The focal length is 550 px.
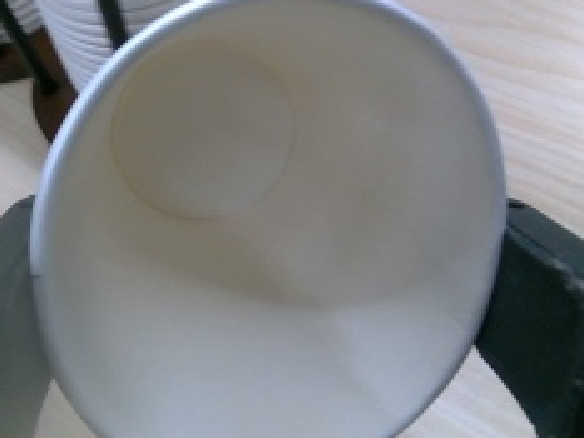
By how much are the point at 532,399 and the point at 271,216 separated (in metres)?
0.072

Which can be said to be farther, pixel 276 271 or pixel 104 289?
pixel 276 271

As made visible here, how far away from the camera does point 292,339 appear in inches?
3.94

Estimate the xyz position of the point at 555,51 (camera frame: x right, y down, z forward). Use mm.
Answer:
(114, -74, 252)

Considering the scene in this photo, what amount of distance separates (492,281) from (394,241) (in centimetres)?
1.8

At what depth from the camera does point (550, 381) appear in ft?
0.265

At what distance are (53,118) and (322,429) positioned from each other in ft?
0.597

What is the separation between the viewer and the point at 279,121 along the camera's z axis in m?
0.138

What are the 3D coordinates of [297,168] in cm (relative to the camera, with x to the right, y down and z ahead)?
(0.1, -1.3, 13.8)

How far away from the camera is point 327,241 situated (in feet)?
0.393

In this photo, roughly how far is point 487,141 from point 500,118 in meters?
0.167

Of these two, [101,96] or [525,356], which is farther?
[525,356]

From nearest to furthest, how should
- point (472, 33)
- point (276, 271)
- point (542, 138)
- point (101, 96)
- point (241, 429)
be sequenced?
point (101, 96) < point (241, 429) < point (276, 271) < point (542, 138) < point (472, 33)

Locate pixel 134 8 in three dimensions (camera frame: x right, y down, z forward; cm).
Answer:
(-4.7, -6.3, 15.4)

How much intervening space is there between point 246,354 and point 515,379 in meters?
0.041

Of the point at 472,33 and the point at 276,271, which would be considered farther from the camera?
the point at 472,33

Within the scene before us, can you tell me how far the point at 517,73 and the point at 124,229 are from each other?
0.199 meters

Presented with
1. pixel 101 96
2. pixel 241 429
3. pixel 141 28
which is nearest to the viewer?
pixel 101 96

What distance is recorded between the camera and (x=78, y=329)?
75 millimetres

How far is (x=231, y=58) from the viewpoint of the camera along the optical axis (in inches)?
4.77

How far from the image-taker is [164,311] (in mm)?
94

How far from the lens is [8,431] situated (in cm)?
6.5

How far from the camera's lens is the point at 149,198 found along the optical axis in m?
0.141
